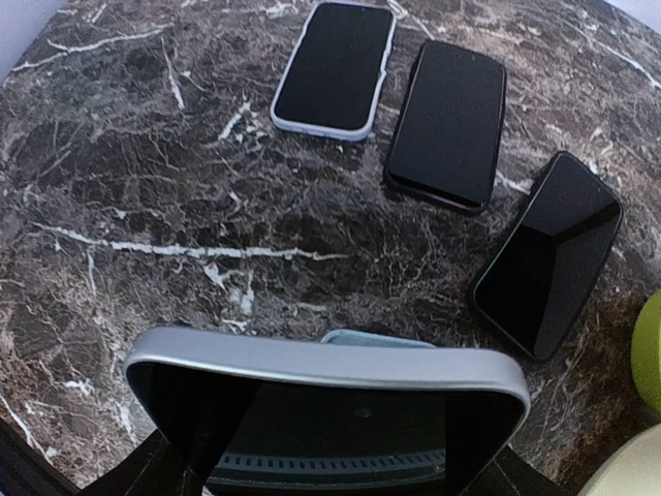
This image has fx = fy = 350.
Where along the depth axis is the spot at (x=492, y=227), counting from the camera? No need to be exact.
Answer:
about 22 cm
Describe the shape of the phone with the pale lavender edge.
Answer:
rectangle with rounded corners
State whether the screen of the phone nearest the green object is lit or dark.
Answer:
The screen is dark, with some reflections on it.
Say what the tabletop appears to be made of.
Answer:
dark marble or marble-look stone
